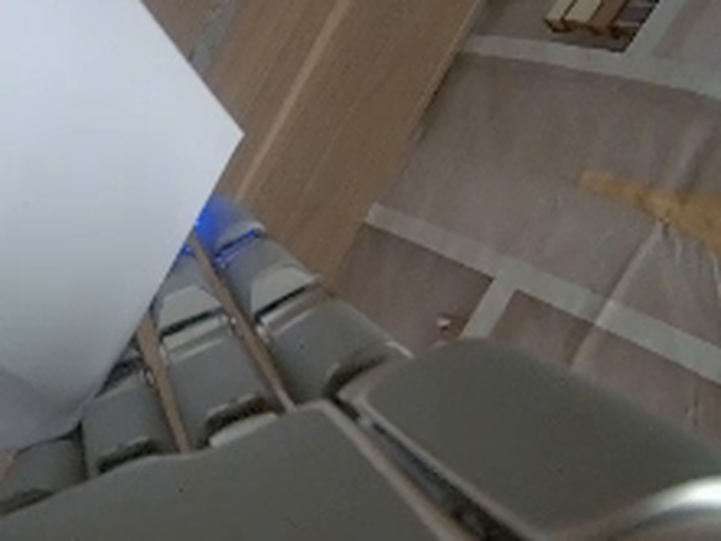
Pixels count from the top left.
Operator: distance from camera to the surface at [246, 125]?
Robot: about 48.3 centimetres
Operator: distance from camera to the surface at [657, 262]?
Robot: about 56.3 centimetres
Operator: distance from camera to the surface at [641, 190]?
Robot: about 58.2 centimetres
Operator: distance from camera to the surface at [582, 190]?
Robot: about 59.6 centimetres
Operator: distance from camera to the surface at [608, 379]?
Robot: about 54.6 centimetres
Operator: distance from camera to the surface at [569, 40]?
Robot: about 64.3 centimetres
